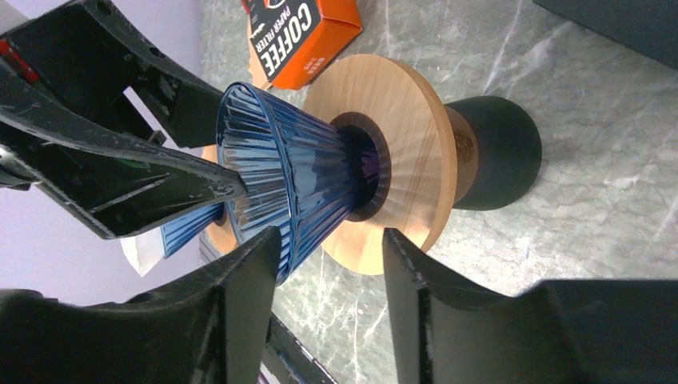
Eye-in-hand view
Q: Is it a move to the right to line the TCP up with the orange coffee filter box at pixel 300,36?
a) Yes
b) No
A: b)
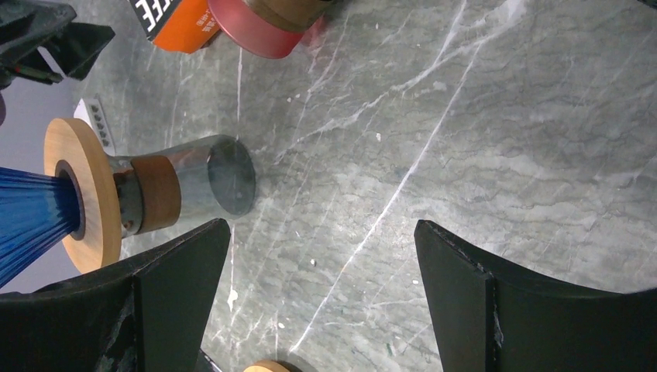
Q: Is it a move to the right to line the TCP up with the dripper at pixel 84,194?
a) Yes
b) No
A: b)
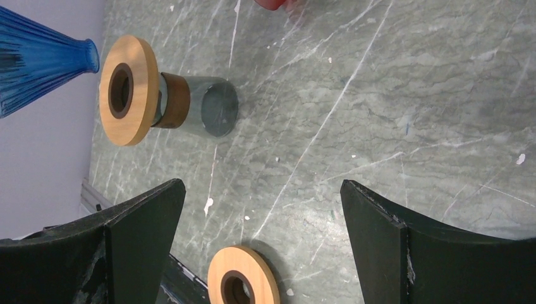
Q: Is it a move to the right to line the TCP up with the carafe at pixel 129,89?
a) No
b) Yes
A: a)
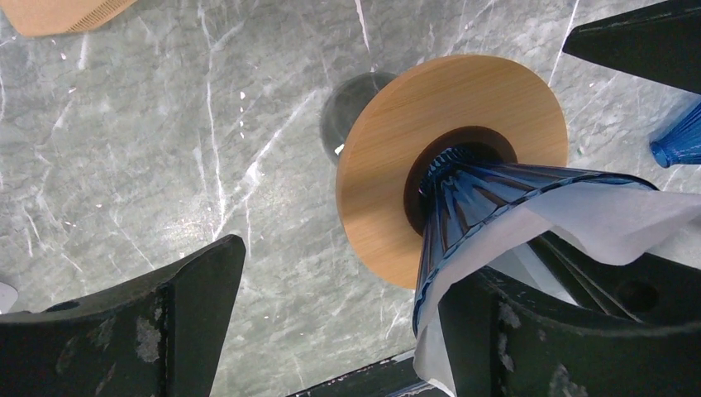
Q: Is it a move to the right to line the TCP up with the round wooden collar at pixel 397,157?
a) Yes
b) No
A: a)
